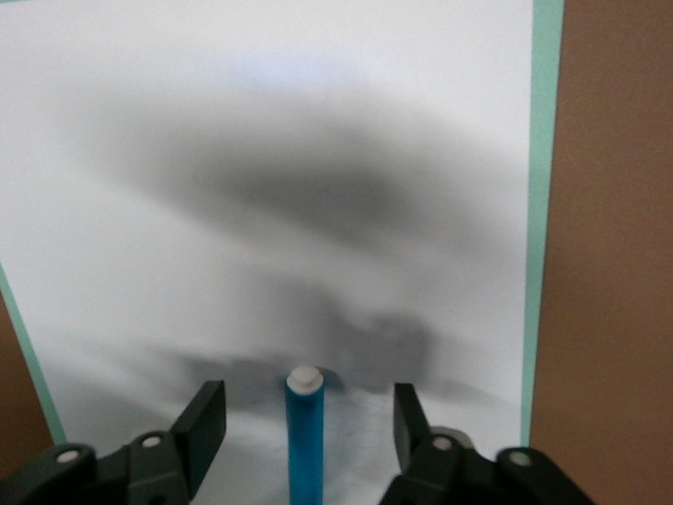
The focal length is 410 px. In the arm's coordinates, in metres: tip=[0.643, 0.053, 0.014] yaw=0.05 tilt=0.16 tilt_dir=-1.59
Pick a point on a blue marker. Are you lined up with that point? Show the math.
Blue marker: at (305, 391)
Spot straight below the gripper: (312, 398)
Error right in the picture ≈ -0.003 m
Error up in the picture ≈ 0.003 m
Picture right, in the arm's axes = (cos(yaw), sin(yaw)) = (cos(0.05), sin(0.05)) = (0.999, 0.050)
Picture up, in the arm's axes = (-sin(yaw), cos(yaw)) = (-0.050, 0.999)
Move = error right · picture right + error up · picture up = -0.003 · (0.999, 0.050) + 0.003 · (-0.050, 0.999) = (-0.003, 0.003) m
Target = tip + move = (0.643, 0.053) + (-0.003, 0.003) = (0.640, 0.056) m
Distance to move = √((-0.003)² + 0.003²) = 0.004 m
Lined up (within 0.02 m)? 0.004 < 0.02, so yes
